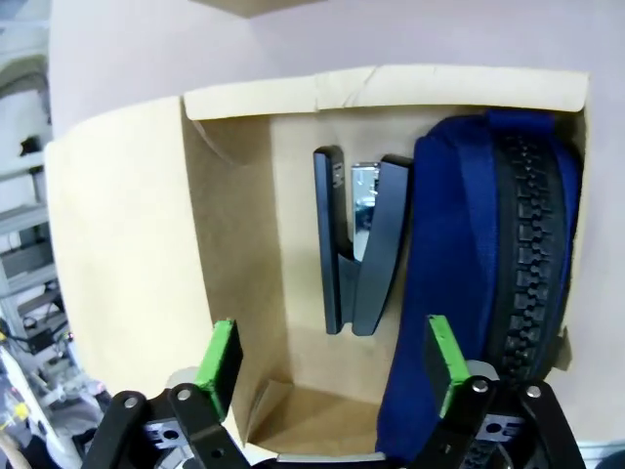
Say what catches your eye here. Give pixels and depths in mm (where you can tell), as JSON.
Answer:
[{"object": "box", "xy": [235, 245], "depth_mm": 214}, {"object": "navy pouch", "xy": [469, 275]}]

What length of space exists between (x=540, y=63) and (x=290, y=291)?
0.758 feet

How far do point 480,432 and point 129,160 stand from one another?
0.701ft

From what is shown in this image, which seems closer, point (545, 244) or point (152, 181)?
point (545, 244)

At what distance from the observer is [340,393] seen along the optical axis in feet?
0.909

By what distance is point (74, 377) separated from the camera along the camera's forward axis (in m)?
1.603

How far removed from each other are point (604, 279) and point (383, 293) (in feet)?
0.499

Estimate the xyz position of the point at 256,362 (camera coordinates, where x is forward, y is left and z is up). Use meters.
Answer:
(0.240, 0.039, -0.086)

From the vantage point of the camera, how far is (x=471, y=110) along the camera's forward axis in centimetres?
17.2

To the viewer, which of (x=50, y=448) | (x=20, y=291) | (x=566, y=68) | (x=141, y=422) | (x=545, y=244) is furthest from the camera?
(x=50, y=448)

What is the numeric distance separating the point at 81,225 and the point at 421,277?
240 millimetres

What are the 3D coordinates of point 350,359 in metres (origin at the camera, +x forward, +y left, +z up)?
(0.263, -0.030, -0.090)

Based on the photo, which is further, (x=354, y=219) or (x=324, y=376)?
(x=324, y=376)

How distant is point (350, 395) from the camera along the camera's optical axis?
274mm

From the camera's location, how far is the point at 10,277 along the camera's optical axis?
4.128 ft

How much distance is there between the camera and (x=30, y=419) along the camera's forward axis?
1.438 m

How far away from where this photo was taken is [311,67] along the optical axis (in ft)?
0.704

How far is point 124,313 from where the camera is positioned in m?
0.232
